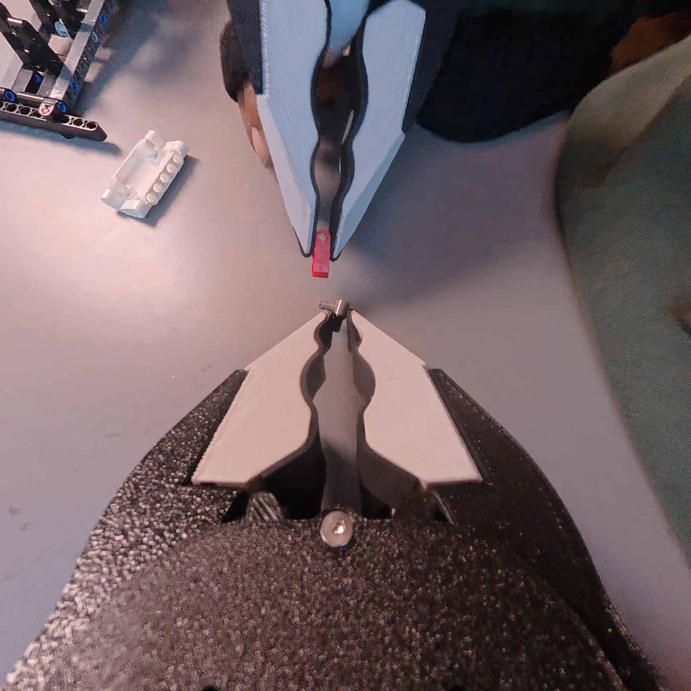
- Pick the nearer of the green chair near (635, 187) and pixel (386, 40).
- pixel (386, 40)
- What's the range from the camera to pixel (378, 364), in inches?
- roughly 3.9 inches
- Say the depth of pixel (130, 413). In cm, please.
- roughly 14.5 centimeters
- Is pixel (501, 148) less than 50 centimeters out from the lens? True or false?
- true
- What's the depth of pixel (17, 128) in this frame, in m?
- roughly 0.186 meters
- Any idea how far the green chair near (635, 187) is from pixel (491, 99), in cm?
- roughly 11.0 centimeters
